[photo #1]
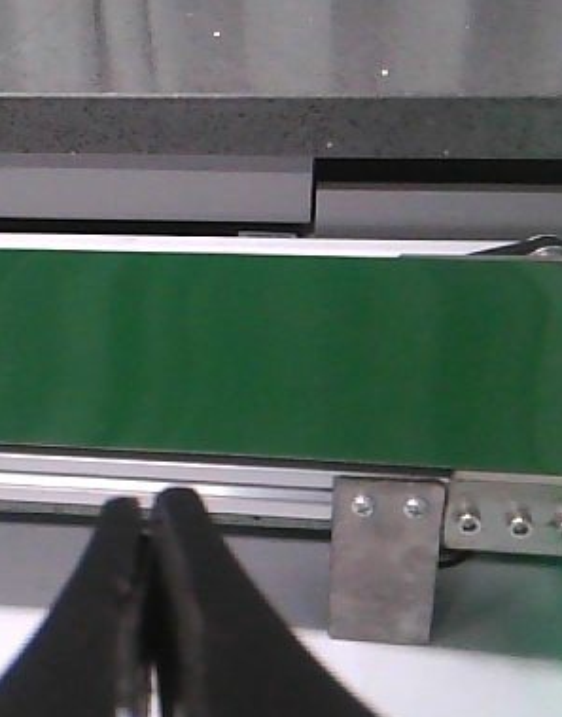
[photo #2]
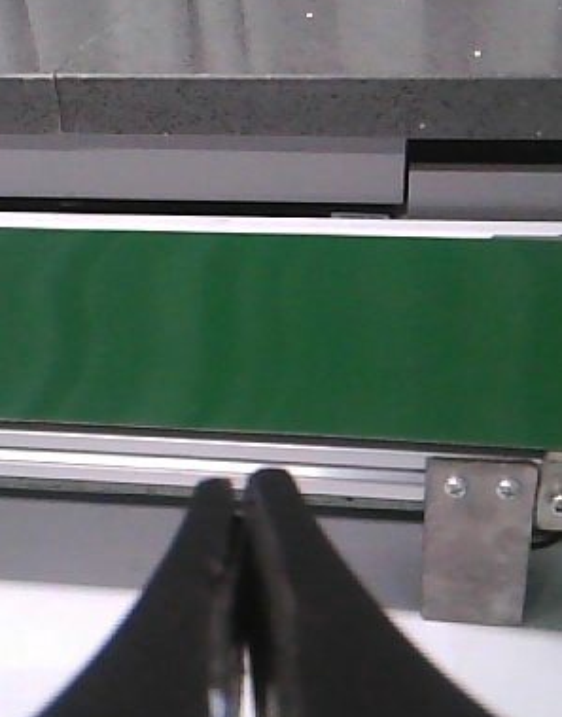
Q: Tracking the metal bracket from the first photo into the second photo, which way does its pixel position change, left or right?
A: right
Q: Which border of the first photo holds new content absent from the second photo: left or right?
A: right
